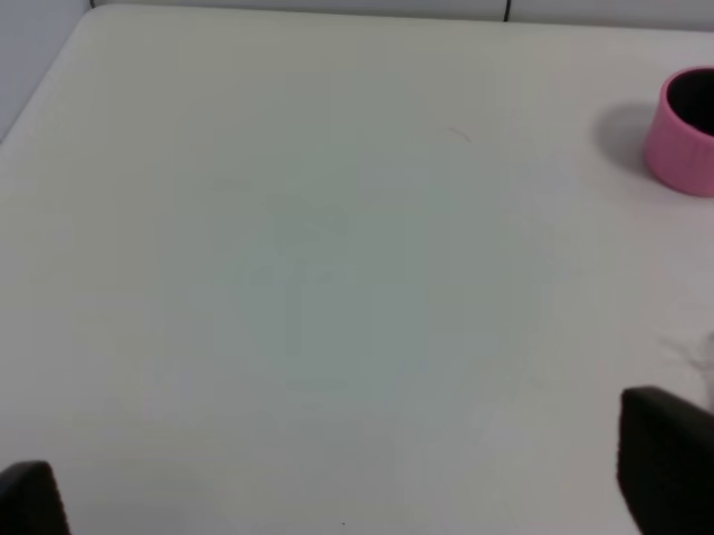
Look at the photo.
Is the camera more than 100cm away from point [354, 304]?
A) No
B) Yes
A)
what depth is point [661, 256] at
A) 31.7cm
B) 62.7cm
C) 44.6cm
C)
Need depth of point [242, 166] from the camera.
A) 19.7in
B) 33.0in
A)
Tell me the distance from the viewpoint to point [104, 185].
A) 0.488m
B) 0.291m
A)
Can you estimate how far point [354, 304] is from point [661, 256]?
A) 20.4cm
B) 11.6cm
A)
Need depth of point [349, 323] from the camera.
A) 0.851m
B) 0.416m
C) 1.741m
B)
